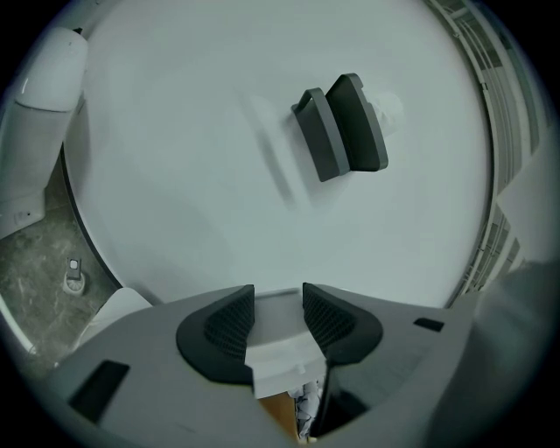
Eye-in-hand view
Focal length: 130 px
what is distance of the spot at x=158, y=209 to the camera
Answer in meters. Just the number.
0.269

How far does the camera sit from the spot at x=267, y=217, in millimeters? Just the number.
292

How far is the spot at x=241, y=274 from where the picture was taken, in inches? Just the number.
13.6

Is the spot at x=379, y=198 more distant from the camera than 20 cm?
yes

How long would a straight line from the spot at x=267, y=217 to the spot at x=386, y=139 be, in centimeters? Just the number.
35.1

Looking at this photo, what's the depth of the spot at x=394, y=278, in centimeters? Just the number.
40.3

